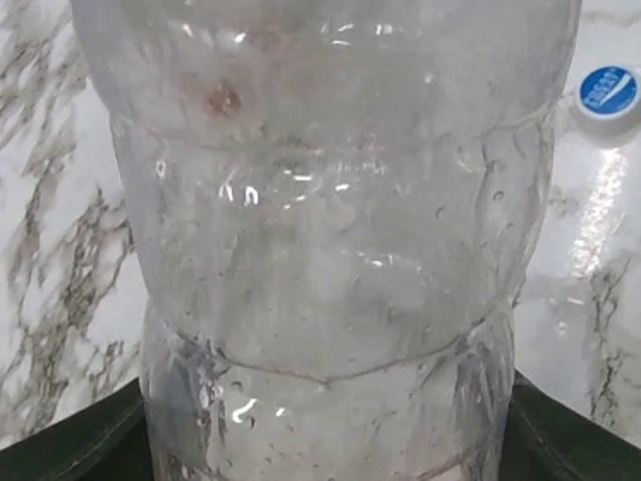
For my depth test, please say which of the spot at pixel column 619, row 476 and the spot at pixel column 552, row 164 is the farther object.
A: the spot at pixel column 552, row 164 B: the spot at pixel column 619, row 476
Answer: A
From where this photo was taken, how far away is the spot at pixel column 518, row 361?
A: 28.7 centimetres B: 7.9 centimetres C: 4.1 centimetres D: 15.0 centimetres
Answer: A
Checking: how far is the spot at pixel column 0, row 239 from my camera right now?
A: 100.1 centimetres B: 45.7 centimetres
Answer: B
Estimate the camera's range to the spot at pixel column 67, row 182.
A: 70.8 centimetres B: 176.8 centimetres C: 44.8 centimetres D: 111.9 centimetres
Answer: C
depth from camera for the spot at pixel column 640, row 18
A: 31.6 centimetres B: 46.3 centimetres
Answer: A
